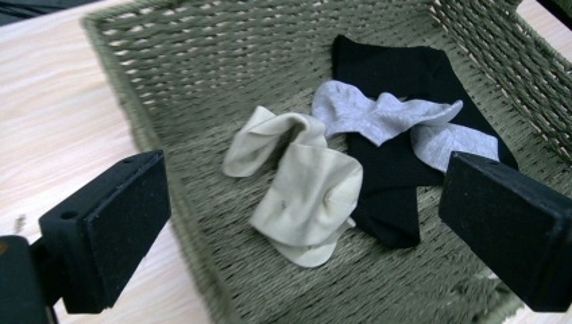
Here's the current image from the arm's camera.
Give an estimate of the distance between the point at (331, 88) and the point at (323, 186). Answer in cm.
Answer:
11.5
what is distance of the point at (331, 88) to the camera
Answer in cm.
Answer:
29.1
From this vantage point, how far off is the point at (243, 299), in cm?
Answer:
23.1
Tell me the distance from the viewpoint to the point at (364, 203). Answer in cm.
Answer:
26.0
In terms of distance from the camera, does the point at (536, 38) exceed the point at (323, 186)? Write 1 for yes and 0 for no.
Answer:
1
Which is the far one, the point at (398, 239) or the point at (343, 41)?
Answer:
point at (343, 41)
Find the distance between the point at (398, 239) and the point at (243, 299). Answer in cm.
Answer:
13.7
